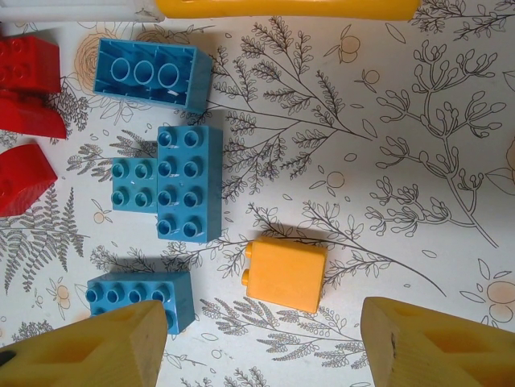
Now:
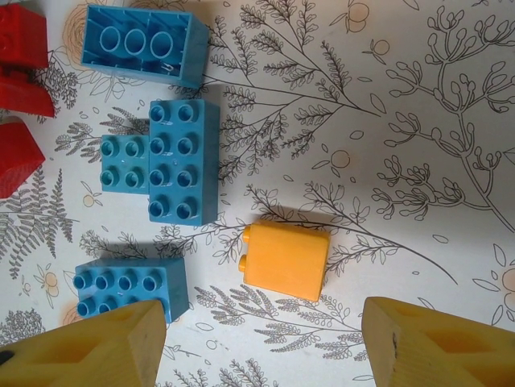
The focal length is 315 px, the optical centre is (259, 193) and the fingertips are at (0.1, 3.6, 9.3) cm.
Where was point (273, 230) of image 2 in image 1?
[273, 246]
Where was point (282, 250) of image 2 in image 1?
[282, 265]
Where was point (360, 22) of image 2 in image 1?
[352, 53]
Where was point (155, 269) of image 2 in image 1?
[163, 283]
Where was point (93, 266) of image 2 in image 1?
[104, 280]
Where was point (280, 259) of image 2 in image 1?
[281, 273]
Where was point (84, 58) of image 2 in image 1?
[96, 87]
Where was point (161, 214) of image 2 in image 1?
[169, 232]
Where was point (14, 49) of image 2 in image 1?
[30, 77]
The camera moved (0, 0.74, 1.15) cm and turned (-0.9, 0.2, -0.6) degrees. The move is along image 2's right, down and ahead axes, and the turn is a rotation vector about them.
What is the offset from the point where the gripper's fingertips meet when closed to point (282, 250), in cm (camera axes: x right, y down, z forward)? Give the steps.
Match in image 1: (282, 265)
Lens distortion: small
Without the rotation = (282, 265) rotated by (0.9, -0.2, 0.6) degrees = (280, 260)
Disparity in y = 260 − 250 = 10 px
Pixels from centre = 260 − 193 = 67 px
Depth = (focal length × move down − pixels from centre × move ahead) / disparity = (315 × 0.74 − 67 × 1.15) / 10 = (233.1 − 77.05) / 10 = 156.05 / 10 = 15.6 cm
Right of the camera = (x − centre x) × depth / focal length = (282 − 259) × 15.6 / 315 = 1.1 cm
Down from the camera = (y − centre y) × depth / focal length = (250 − 193) × 15.6 / 315 = 2.8 cm
Offset = (right, down, depth) − fingertips = (1.1, 2.8, 15.6) − (0.1, 3.6, 9.3) = (1.0, -0.8, 6.3) cm
If I closed now, would that point be between the fingertips? no
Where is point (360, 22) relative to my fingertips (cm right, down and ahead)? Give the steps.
Match in image 1: (352, 53)
Lens distortion: small
Without the rotation = (352, 53) rotated by (0.9, -0.2, 0.6) degrees = (353, 48)
Disparity in y = 48 − 22 = 26 px
Pixels from centre = 48 − 193 = -145 px
Depth = (focal length × move down − pixels from centre × move ahead) / disparity = (315 × 0.74 − (-145) × 1.15) / 26 = (233.1 − (-166.75)) / 26 = 399.85 / 26 = 15.4 cm
Right of the camera = (x − centre x) × depth / focal length = (360 − 259) × 15.4 / 315 = 4.9 cm
Down from the camera = (y − centre y) × depth / focal length = (22 − 193) × 15.4 / 315 = -8.4 cm
Offset = (right, down, depth) − fingertips = (4.9, -8.4, 15.4) − (0.1, 3.6, 9.3) = (4.8, -12.0, 6.1) cm
If I closed now, would that point be between the fingertips? no
